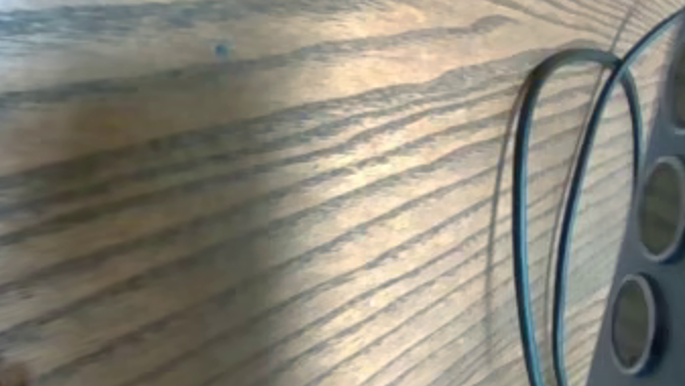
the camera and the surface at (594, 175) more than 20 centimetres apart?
yes
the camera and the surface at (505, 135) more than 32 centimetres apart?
no
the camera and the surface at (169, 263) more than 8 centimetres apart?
yes
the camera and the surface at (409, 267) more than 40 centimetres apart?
no
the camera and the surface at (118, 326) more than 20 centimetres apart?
no
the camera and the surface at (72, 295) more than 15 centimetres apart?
no
